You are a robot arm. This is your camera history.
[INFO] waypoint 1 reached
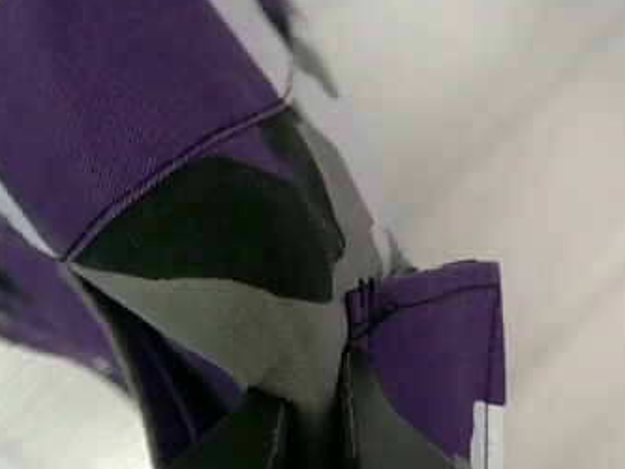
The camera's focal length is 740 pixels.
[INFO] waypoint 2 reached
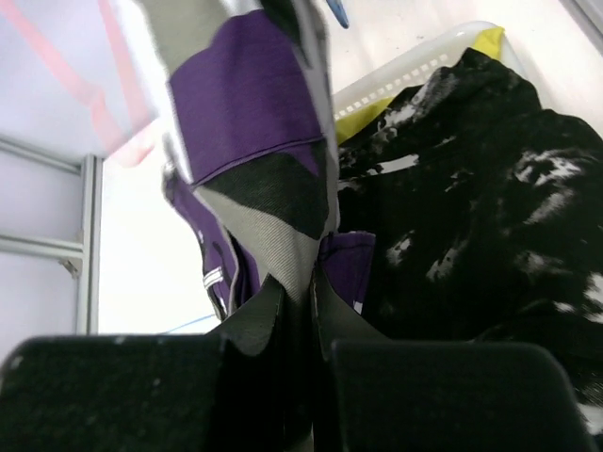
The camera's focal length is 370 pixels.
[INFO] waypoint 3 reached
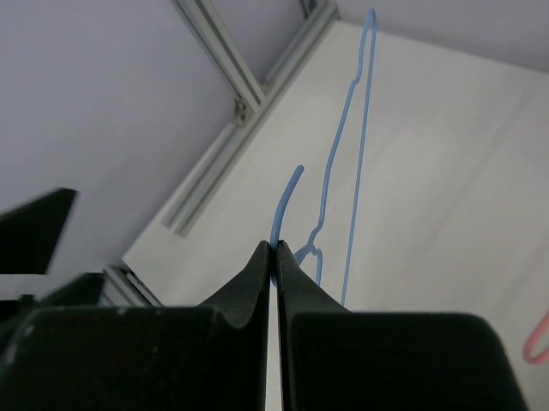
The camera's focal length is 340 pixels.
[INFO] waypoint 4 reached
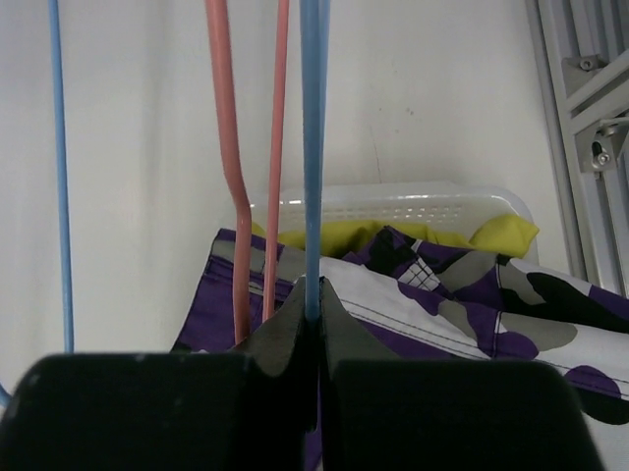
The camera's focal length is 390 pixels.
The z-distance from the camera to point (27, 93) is 0.480 m.
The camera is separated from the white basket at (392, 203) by 0.319 m.
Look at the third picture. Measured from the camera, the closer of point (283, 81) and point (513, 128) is point (513, 128).
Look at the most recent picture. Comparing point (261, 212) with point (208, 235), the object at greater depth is point (208, 235).
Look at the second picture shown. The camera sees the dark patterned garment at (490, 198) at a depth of 0.228 m.
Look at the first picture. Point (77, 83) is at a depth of 0.122 m.
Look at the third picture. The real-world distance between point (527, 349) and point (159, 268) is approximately 0.596 m.
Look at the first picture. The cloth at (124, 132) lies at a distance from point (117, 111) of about 0.004 m.
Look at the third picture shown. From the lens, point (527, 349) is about 0.416 m away.
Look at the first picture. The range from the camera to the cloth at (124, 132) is 0.121 m.
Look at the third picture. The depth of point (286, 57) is 0.717 m.
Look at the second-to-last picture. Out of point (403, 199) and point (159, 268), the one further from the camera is point (159, 268).
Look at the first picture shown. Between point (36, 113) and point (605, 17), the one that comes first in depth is point (36, 113).
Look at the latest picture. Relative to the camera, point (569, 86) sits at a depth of 0.379 m.
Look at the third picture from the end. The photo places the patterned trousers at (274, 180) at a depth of 0.124 m.
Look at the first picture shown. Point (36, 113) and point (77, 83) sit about 0.009 m from each other.
